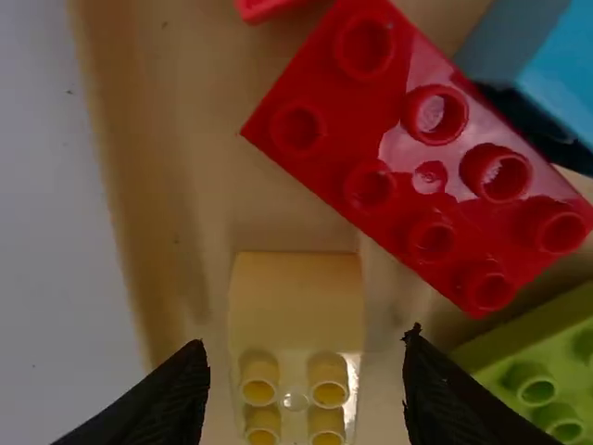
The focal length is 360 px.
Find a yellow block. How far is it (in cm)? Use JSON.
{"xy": [296, 300], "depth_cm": 8.7}
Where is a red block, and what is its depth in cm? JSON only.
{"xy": [408, 158], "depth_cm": 6.7}
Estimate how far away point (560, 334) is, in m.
0.082
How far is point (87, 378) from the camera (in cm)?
12.7
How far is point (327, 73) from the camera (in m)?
0.062
